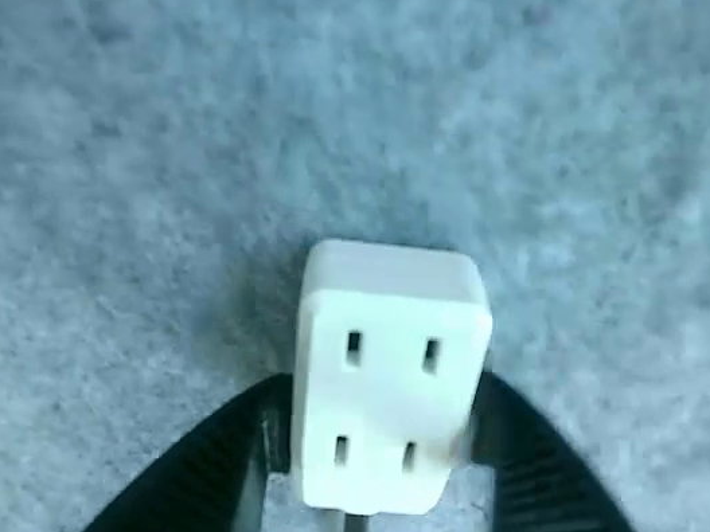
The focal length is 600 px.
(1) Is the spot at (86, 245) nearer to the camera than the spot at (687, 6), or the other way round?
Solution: the spot at (687, 6)
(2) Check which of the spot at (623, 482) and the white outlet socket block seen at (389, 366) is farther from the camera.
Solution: the spot at (623, 482)
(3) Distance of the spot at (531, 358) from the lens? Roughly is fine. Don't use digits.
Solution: one hundred sixteen millimetres
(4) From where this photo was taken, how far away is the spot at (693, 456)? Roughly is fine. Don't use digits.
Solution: one hundred twenty-five millimetres
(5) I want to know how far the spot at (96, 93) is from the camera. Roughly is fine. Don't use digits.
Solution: ninety-eight millimetres
